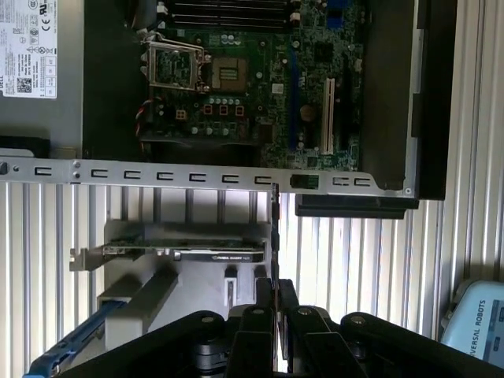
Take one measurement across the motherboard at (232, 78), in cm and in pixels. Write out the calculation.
Actual span ≈ 24.9 cm
Edge pixels: (144, 73), (361, 87)
Span in pixels = √((361 - 144)² + (87 - 73)²) = 217 px
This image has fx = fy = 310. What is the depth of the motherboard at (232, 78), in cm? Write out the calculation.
Depth = focal length × actual span / span in pixels = 310 × 24.9 / 217 = 35.6 cm
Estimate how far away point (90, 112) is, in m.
0.232
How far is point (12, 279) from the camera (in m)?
0.377
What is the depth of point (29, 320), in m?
0.381
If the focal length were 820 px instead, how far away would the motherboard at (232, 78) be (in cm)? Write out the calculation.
Depth = focal length × actual span / span in pixels = 820 × 24.9 / 217 = 94.1 cm
